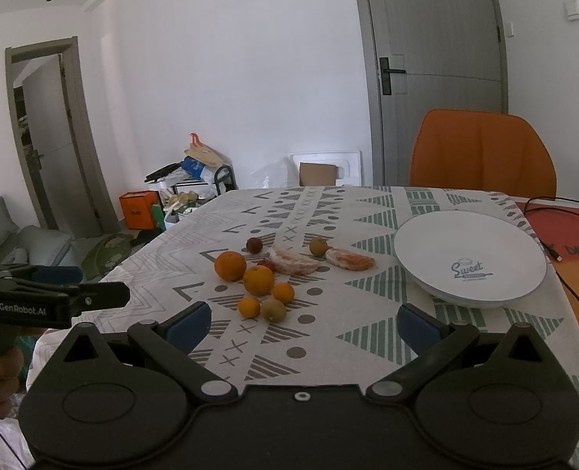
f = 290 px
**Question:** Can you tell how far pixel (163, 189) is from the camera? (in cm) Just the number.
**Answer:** 206.0

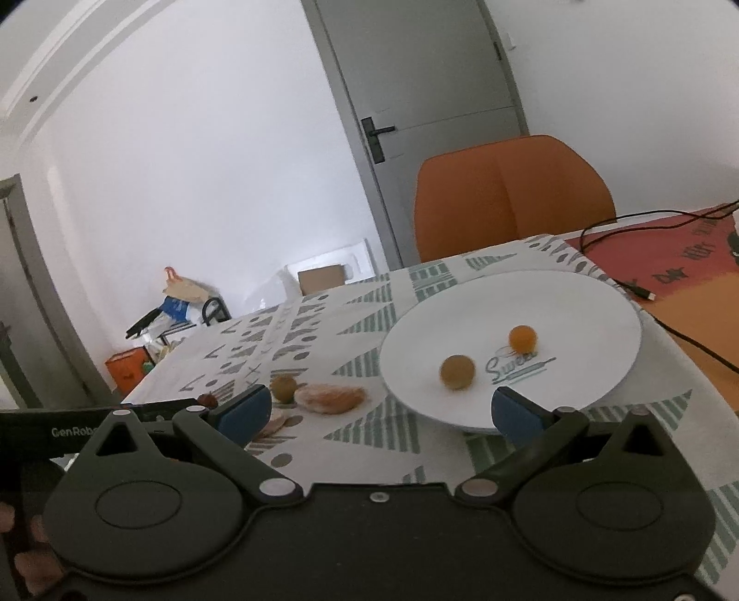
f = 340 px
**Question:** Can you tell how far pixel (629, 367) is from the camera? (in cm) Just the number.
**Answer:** 16.1

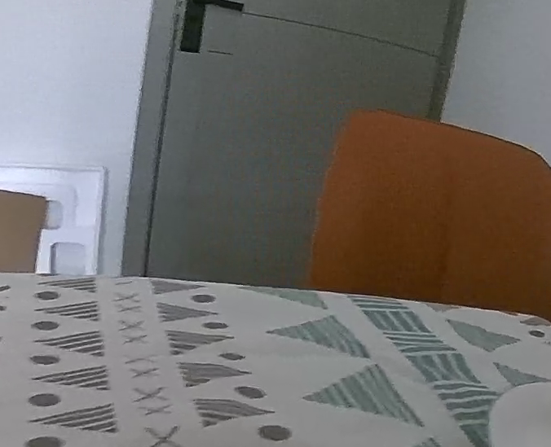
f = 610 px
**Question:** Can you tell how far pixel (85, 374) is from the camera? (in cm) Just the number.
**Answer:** 34.7

